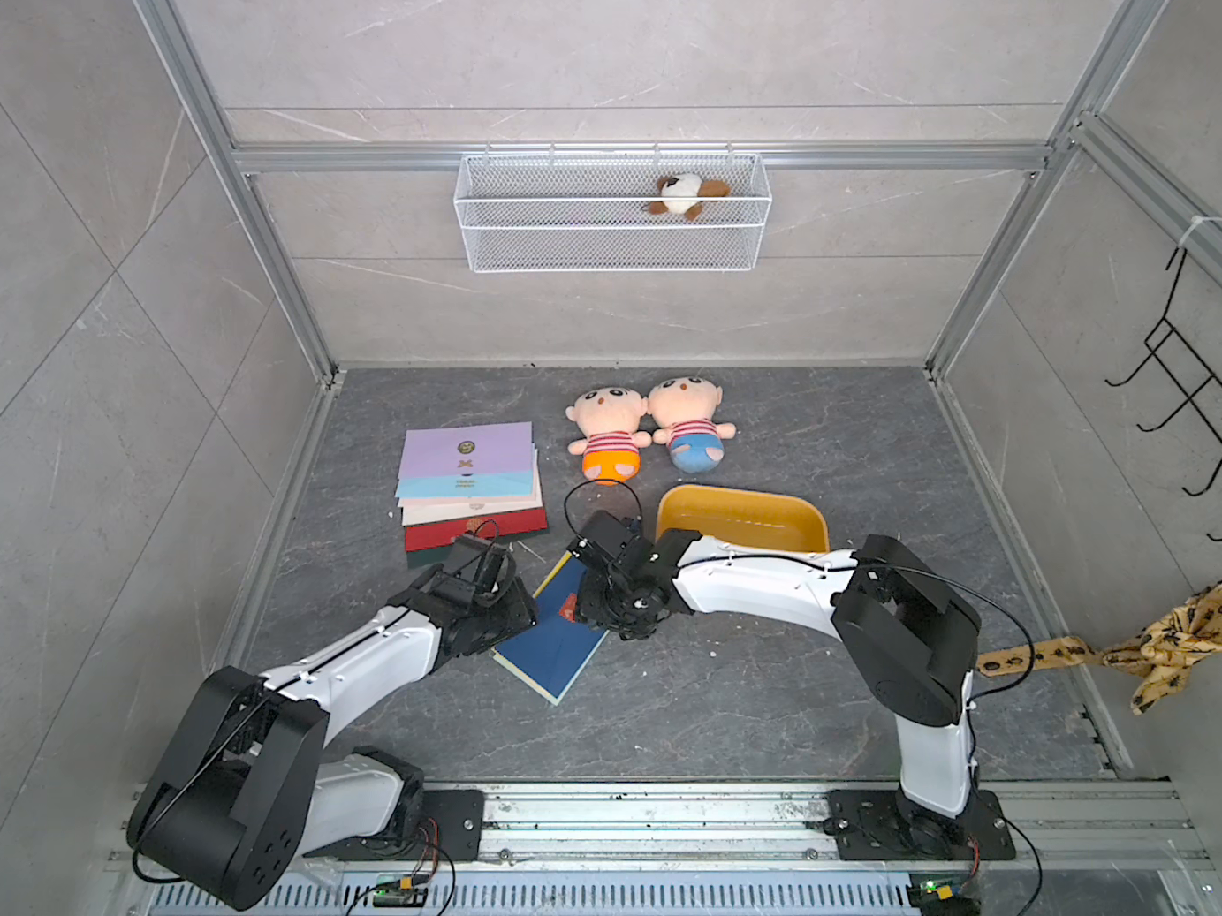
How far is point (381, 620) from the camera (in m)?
0.603
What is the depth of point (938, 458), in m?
1.090
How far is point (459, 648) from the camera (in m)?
0.667
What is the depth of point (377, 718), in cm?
83.3
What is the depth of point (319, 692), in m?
0.475
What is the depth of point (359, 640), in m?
0.552
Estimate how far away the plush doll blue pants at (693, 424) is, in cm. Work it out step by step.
Endpoints: (693, 374), (693, 473)
True span ≈ 16.6 cm
Span in pixels = 473 − 374 = 99 px
Focal length ≈ 640 px
Depth = focal length × true span / span in pixels = 640 × 16.6 / 99 = 107.3 cm
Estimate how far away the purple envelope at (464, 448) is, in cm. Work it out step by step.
Endpoints: (399, 452), (530, 444)
True span ≈ 22.5 cm
Span in pixels = √((530 − 399)² + (452 − 444)²) = 131 px
Depth = focal length × true span / span in pixels = 640 × 22.5 / 131 = 109.9 cm
